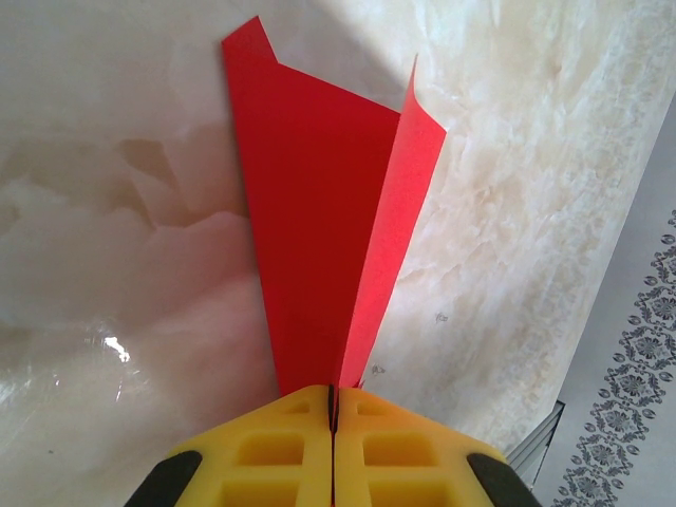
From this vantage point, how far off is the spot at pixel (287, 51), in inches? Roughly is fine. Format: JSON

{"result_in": 4}

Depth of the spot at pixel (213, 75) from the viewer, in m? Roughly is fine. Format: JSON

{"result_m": 0.10}

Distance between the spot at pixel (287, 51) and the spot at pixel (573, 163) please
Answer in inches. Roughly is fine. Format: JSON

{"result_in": 11}

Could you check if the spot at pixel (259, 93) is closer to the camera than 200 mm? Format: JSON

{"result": true}

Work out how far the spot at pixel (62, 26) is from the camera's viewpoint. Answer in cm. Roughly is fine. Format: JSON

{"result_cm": 8}

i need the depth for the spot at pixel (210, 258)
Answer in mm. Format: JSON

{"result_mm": 113}

